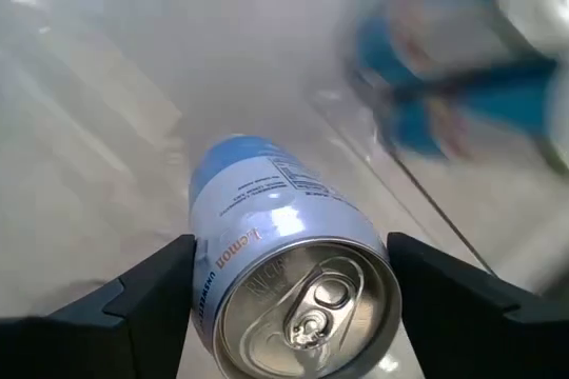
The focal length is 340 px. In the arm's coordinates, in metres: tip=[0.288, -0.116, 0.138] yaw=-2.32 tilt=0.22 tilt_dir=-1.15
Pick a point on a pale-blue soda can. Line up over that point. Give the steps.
Pale-blue soda can: pixel (281, 263)
Spot straight below the gripper: (294, 247)
Offset right in the picture ≈ -0.008 m
Offset up in the picture ≈ 0.004 m
Picture right, in the arm's axes = (cos(yaw), sin(yaw)) = (cos(-2.32), sin(-2.32)) = (-0.681, -0.732)
Picture up, in the arm's axes = (-sin(yaw), cos(yaw)) = (0.732, -0.681)
Move = offset right · picture right + offset up · picture up = -0.008 · (-0.681, -0.732) + 0.004 · (0.732, -0.681) = (0.008, 0.003) m
Target = tip + move = (0.288, -0.116) + (0.008, 0.003) = (0.296, -0.113) m
Length of the move = √(0.008² + 0.003²) = 0.009 m
Already lined up (within 0.02 m)? 0.009 < 0.02, so yes
